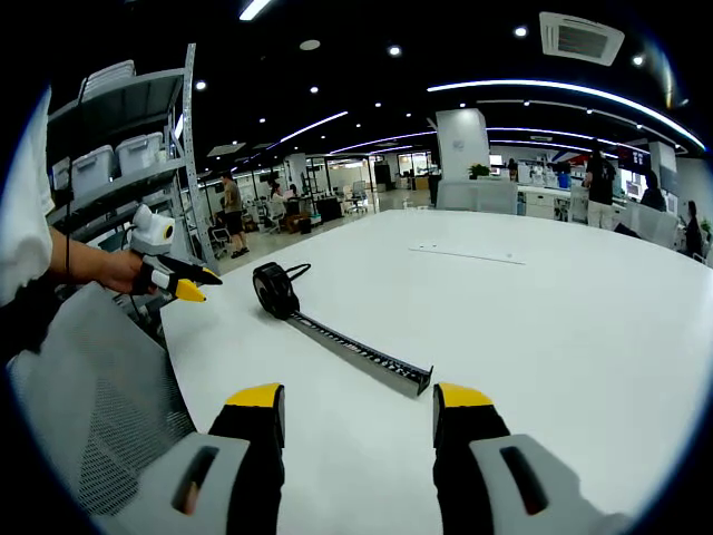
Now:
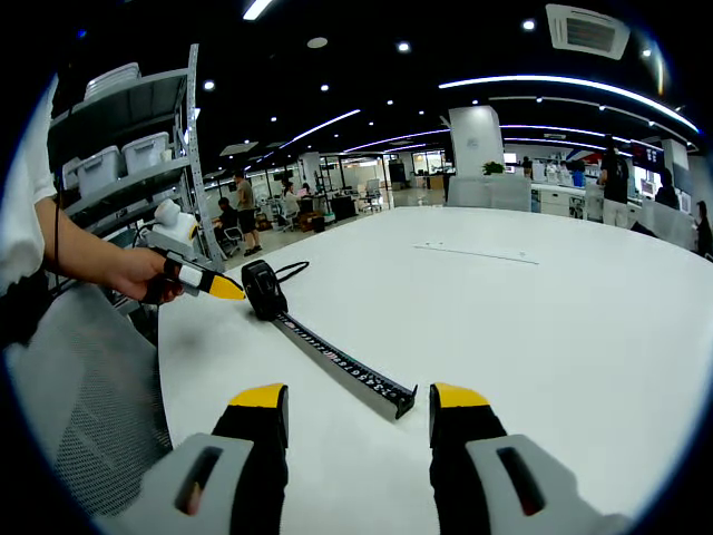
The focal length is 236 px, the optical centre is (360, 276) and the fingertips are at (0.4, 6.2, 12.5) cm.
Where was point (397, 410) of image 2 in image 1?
[418, 387]
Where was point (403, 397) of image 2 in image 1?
[421, 376]
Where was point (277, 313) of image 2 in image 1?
[291, 312]
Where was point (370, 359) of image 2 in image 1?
[387, 350]
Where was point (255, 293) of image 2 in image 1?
[270, 294]
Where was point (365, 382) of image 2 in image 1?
[387, 367]
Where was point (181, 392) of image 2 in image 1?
[203, 389]
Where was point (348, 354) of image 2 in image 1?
[366, 346]
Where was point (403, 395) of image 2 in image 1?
[421, 375]
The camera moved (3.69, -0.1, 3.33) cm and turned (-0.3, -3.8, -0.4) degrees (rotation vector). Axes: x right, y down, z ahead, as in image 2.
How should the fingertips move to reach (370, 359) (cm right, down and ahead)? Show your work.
Same point in image 1: (387, 350)
Lens distortion: small
With the camera's turn undone = (387, 350) rotated by (0.3, 3.8, 0.4) degrees = (402, 350)
Parallax in x = 402 − 370 = 32 px
Pixels from centre = 402 − 360 = 42 px
Depth = (focal length × move right − pixels from centre × move ahead) / parallax = (236 × 3.69 − 42 × 3.33) / 32 = (870.84 − 139.86) / 32 = 730.98 / 32 = 22.8 cm
Right of the camera ≈ 1.0 cm
Down from the camera ≈ 8.4 cm
Offset = (right, down, depth) − fingertips = (1.0, 8.4, 22.8) − (0.4, 6.2, 12.5) = (0.6, 2.2, 10.3) cm
Is that point where the fingertips would close? no
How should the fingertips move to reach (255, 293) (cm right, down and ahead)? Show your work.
Same point in image 1: (270, 294)
Lens distortion: too large to triangulate
Depth by eye ≈ 33.3 cm
Right of the camera ≈ -15.8 cm
Down from the camera ≈ 2.6 cm
Offset = (right, down, depth) − fingertips = (-15.8, 2.6, 33.3) − (0.4, 6.2, 12.5) = (-16.2, -3.6, 20.8) cm
Is that point where the fingertips would close? no
